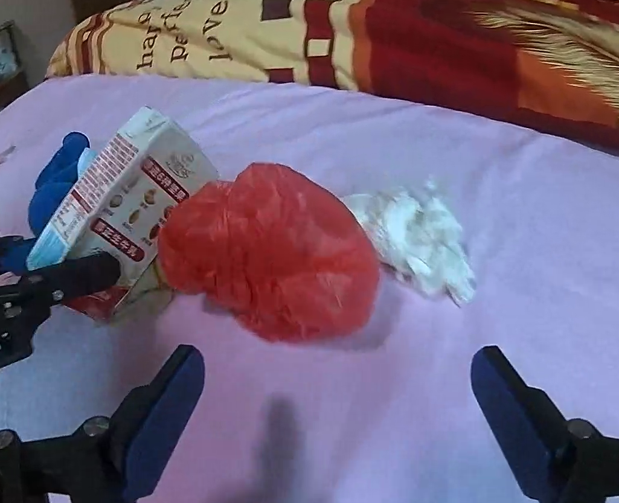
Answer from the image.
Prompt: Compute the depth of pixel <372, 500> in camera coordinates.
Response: Approx. 11.6 cm.

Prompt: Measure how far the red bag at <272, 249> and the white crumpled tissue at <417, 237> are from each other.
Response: Approx. 7.3 cm.

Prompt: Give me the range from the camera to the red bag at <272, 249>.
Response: Approx. 13.9 cm.

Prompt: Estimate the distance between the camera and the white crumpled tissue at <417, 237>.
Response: Approx. 17.1 cm.

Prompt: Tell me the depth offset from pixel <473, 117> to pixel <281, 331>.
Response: Approx. -14.4 cm.

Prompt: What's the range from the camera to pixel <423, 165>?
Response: Approx. 25.7 cm.

